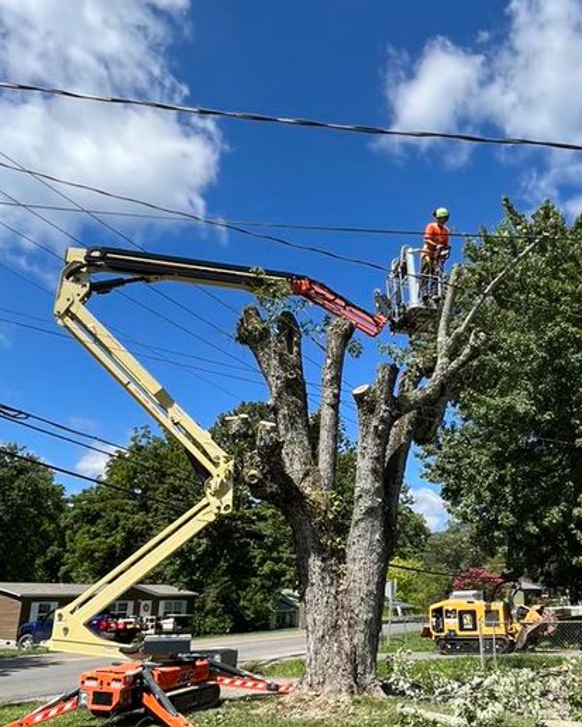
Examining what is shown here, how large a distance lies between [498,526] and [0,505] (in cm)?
4109

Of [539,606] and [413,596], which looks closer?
[539,606]

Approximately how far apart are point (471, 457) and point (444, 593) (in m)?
39.8

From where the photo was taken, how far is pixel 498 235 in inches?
886

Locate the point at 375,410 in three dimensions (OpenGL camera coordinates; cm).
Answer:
(141, -79, -1039)

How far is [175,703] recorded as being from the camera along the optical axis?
355 inches

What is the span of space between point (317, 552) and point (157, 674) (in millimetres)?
2858

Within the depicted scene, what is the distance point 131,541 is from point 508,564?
29692 mm

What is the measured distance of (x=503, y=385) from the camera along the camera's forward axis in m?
19.6

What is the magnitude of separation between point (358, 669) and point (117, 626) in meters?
10.2

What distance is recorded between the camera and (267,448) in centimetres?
995

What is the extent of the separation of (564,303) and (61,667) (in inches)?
745

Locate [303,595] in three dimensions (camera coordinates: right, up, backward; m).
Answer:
(0.23, -3.81, -10.38)

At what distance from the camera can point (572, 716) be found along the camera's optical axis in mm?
8159

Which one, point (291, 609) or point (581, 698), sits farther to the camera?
point (291, 609)

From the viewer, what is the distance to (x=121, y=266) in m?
11.2

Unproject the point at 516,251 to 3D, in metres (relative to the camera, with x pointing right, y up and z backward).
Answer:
(7.34, 3.58, -20.50)

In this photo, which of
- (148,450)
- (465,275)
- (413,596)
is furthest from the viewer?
(413,596)

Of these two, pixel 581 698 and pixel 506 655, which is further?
pixel 506 655

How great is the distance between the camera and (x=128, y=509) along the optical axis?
1746 inches

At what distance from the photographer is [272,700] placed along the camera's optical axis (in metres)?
9.82

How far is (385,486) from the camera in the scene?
1029 centimetres

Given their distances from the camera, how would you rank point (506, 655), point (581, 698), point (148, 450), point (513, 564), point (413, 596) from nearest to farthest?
1. point (581, 698)
2. point (506, 655)
3. point (513, 564)
4. point (148, 450)
5. point (413, 596)
